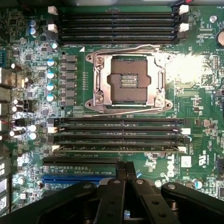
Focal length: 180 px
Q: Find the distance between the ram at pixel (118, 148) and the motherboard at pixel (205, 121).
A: 11 cm
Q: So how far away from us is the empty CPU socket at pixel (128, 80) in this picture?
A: 22 cm
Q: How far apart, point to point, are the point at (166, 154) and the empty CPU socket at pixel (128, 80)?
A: 10 cm
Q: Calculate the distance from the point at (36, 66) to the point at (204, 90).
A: 20 cm
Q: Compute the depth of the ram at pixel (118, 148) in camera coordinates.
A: 21 cm
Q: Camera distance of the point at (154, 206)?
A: 8 cm
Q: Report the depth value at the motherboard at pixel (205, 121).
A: 21 cm
